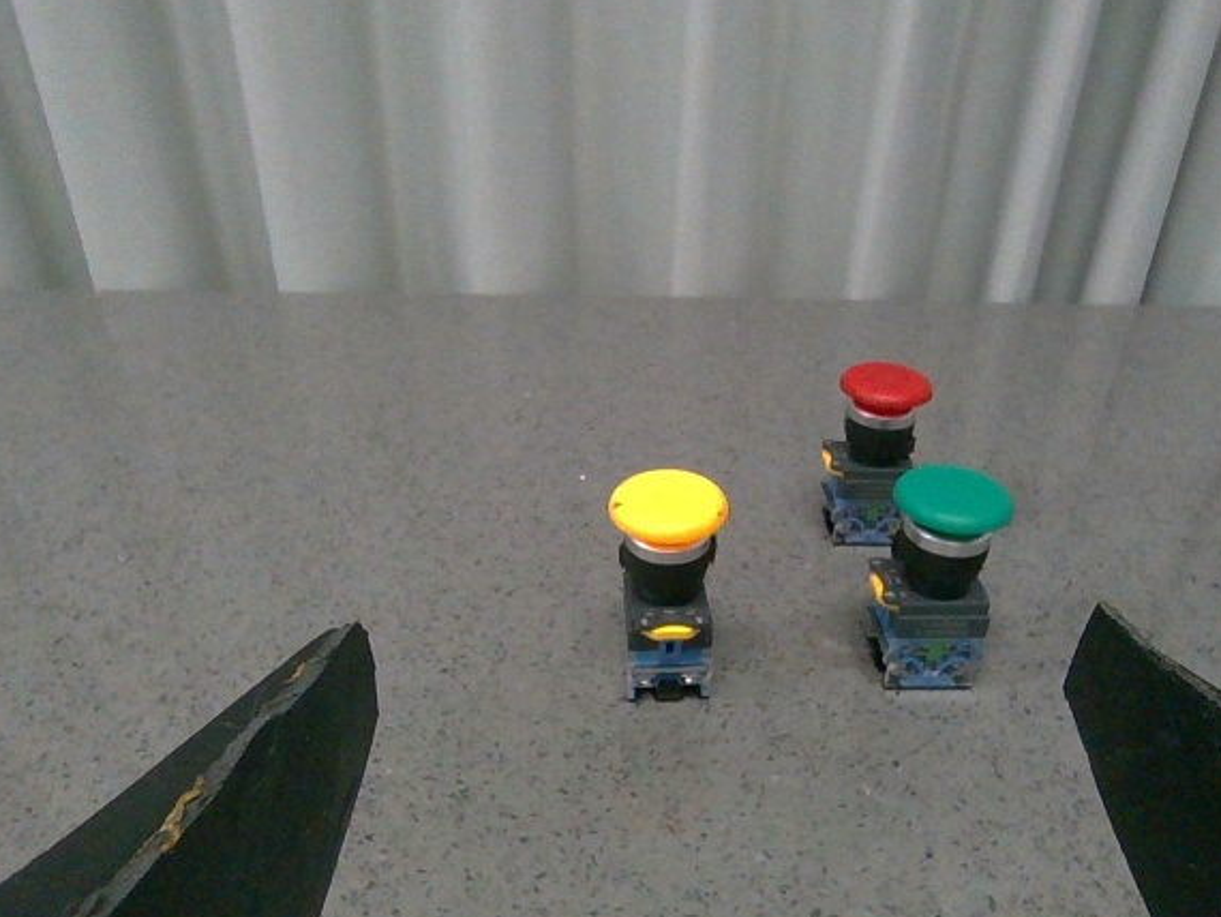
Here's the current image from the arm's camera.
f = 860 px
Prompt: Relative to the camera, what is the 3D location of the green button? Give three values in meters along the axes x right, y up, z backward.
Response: (0.106, -0.013, -0.277)

